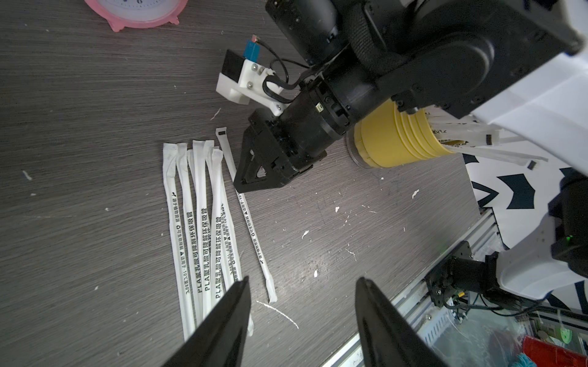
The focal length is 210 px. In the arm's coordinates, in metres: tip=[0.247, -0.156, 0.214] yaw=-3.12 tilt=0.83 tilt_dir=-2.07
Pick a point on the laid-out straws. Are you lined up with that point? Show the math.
Laid-out straws: pixel (197, 223)
Going straight down, the gripper lands at: (227, 251)
Error right in the picture ≈ -0.037 m
Error up in the picture ≈ 0.032 m
Picture right, in the arm's axes = (cos(yaw), sin(yaw)) = (cos(-3.12), sin(-3.12)) = (-1.000, -0.022)
Picture up, in the arm's axes = (-sin(yaw), cos(yaw)) = (0.022, -1.000)
Move = error right · picture right + error up · picture up = -0.037 · (-1.000, -0.022) + 0.032 · (0.022, -1.000) = (0.038, -0.031) m
Target = tip + move = (0.247, -0.156) + (0.038, -0.031) = (0.285, -0.187) m
Length of the move = √(0.038² + (-0.031)²) = 0.049 m
Lined up (within 0.02 m)? 0.049 ≥ 0.02, so no
